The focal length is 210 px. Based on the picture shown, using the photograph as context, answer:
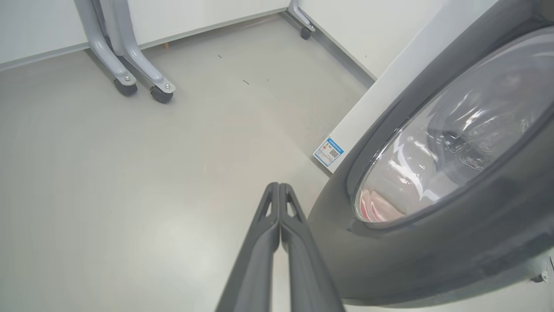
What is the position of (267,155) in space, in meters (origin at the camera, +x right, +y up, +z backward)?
(-0.029, -0.019, -0.679)

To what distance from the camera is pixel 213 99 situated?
69.3 centimetres

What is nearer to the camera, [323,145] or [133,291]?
[133,291]

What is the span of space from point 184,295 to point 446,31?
701 mm

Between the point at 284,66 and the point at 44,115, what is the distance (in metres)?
0.771

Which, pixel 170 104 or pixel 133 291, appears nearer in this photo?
pixel 133 291

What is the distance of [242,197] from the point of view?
58.5cm

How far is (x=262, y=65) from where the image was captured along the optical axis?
84.8 centimetres

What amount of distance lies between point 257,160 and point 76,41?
62.1cm

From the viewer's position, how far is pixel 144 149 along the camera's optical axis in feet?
1.780

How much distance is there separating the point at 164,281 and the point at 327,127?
0.697m

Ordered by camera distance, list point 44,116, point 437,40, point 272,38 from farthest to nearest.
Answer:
point 272,38
point 44,116
point 437,40

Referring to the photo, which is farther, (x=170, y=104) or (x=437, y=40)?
(x=170, y=104)

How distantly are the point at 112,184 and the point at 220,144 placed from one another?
0.913 ft

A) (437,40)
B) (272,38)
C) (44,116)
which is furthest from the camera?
(272,38)

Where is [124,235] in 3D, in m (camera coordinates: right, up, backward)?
(-0.328, -0.186, -0.445)

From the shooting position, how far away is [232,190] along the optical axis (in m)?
0.584

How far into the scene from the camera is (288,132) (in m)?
0.751

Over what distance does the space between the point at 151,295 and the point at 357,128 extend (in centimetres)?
61.3

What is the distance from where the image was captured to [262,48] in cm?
88.9

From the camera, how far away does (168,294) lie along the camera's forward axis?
432 millimetres

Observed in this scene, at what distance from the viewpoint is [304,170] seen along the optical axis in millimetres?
705

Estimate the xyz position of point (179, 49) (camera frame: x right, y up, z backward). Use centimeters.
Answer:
(-33.9, 34.9, -72.7)
